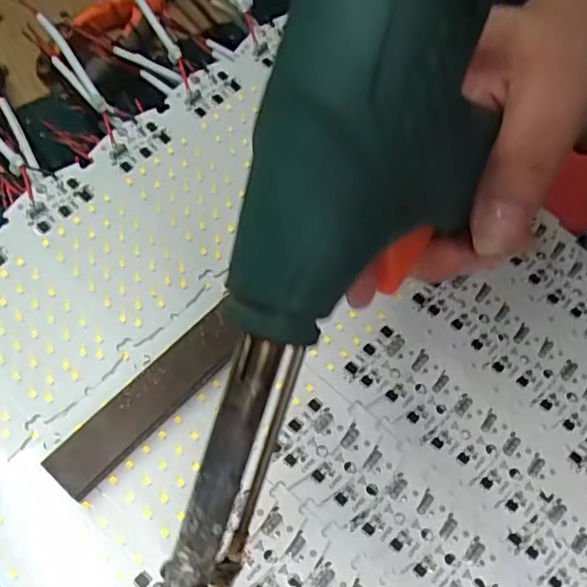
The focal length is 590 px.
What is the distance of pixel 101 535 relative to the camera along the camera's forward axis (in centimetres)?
21.3

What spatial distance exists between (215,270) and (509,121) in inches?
5.48

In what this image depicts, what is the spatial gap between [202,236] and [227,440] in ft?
0.489

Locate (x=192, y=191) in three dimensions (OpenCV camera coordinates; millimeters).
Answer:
(-50, -47, 298)

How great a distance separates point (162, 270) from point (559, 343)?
0.193 metres

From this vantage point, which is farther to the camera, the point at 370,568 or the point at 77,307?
the point at 77,307

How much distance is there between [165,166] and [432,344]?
0.504 feet

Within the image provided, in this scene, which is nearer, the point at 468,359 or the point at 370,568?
the point at 370,568

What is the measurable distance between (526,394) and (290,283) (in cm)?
18.2

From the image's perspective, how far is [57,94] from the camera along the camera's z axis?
1.275 feet

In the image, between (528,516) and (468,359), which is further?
(468,359)

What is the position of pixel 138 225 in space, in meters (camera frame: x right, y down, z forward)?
(-0.072, -0.030, 0.279)

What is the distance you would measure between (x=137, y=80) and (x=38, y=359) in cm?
19.2

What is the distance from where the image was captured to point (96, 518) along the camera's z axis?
0.217 metres

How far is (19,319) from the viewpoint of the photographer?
0.250 metres

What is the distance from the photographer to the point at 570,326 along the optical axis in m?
0.301

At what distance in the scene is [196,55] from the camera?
41.7cm

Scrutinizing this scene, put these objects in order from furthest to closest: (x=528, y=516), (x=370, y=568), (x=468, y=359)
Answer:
1. (x=468, y=359)
2. (x=528, y=516)
3. (x=370, y=568)

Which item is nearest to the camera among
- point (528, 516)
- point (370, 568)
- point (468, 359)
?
point (370, 568)

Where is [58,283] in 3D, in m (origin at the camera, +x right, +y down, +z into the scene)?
(-0.104, -0.004, 0.260)

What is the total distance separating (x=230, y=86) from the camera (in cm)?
32.9

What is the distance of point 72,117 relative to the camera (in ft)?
1.210

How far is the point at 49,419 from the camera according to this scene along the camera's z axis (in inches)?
9.19
